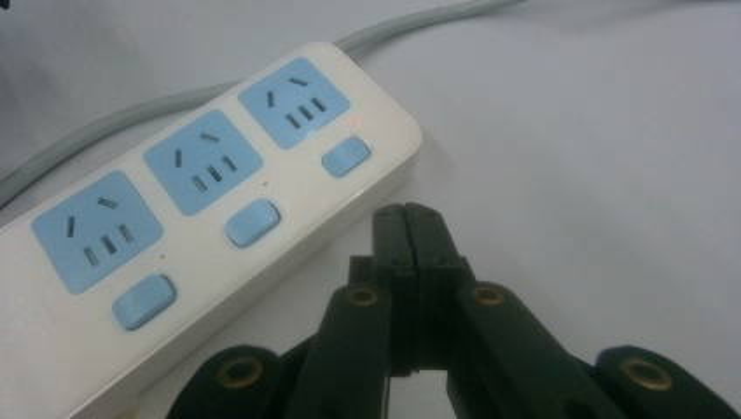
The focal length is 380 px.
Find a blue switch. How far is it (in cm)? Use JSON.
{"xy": [151, 295], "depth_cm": 12.0}
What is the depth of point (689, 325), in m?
0.155
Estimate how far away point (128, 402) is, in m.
0.134
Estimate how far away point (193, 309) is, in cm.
12.2
